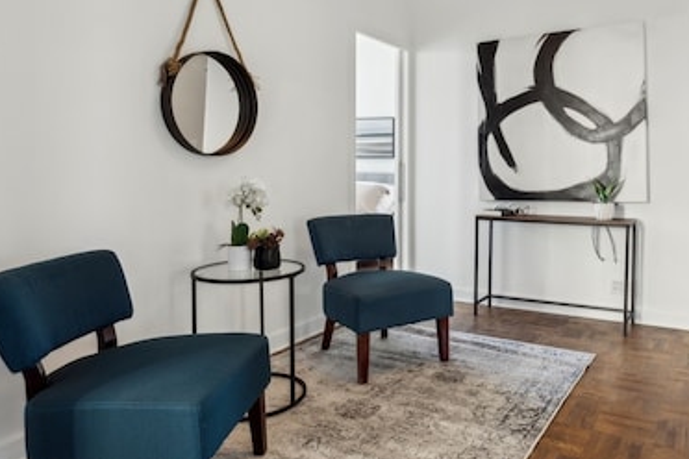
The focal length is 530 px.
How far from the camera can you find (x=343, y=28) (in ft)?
11.9

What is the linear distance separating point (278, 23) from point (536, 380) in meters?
2.47

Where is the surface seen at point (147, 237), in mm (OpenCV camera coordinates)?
(-875, 22, 2642)

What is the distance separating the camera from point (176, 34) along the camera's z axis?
2653mm

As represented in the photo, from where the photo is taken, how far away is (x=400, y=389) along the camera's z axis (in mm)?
2665

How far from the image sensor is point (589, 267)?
144 inches

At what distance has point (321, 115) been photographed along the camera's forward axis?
351 centimetres

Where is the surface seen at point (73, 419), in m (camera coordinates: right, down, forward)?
(-0.72, 0.50, 1.66)

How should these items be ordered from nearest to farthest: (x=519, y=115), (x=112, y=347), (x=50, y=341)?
(x=50, y=341) < (x=112, y=347) < (x=519, y=115)

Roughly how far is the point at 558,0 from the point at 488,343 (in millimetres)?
2508

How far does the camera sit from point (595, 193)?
3498 millimetres

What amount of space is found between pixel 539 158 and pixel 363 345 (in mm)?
1999

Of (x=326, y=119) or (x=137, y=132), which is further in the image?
(x=326, y=119)

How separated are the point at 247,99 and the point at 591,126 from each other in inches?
92.0

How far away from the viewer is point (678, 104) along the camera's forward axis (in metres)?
3.18

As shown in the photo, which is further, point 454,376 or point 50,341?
point 454,376

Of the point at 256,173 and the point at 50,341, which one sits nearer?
the point at 50,341

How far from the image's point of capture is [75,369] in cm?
195

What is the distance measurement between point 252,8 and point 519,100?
6.61 feet

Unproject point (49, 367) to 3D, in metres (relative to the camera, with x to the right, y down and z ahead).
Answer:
(-1.13, 0.52, 2.39)

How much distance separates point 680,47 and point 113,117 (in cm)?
336

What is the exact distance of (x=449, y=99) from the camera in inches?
164

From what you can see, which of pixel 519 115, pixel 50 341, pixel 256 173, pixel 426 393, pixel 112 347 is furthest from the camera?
pixel 519 115
